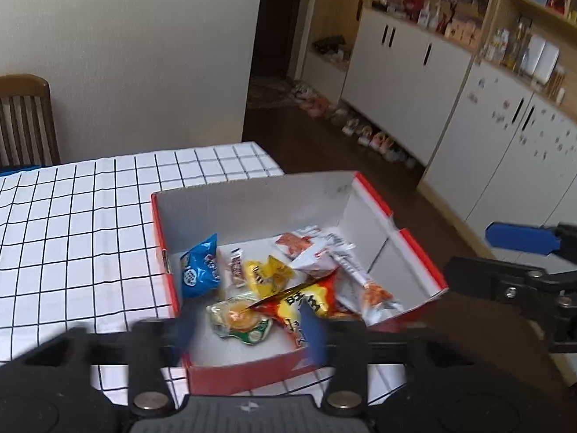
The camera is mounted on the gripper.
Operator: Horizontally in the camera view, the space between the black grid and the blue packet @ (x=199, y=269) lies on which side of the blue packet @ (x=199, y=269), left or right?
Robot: Left.
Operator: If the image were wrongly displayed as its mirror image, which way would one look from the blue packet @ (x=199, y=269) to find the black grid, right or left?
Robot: Right.
